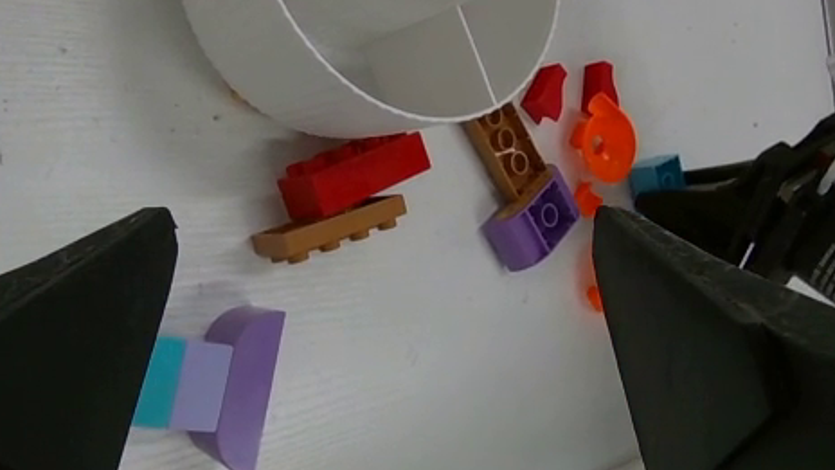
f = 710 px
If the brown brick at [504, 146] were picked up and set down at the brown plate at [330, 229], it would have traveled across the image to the left.
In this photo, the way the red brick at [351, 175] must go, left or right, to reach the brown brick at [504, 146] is right.
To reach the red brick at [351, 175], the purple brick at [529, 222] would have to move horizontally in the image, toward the left.
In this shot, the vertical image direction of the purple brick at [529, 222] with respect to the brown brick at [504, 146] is down.
